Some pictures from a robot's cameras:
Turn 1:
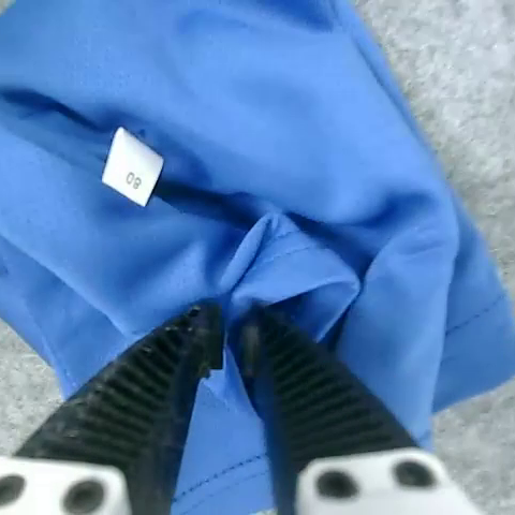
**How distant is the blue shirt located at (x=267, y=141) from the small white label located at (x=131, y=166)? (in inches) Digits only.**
1.3

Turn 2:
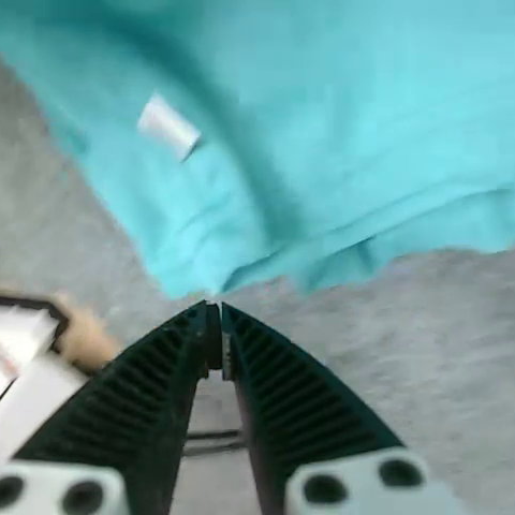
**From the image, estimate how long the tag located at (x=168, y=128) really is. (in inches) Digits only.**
0.8

